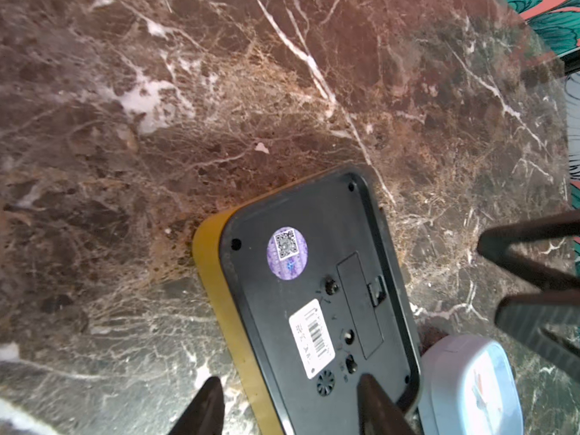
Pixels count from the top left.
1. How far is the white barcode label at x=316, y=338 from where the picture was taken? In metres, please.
Close to 0.143 metres.
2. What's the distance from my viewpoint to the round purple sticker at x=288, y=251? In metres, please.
It's about 0.137 metres away.
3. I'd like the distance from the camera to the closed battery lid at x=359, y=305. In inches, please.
That's 6.4 inches.
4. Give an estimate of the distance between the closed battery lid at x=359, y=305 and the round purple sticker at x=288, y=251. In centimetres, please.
Roughly 5.6 centimetres in a straight line.
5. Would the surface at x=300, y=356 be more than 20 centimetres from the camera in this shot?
No
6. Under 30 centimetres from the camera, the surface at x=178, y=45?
Yes
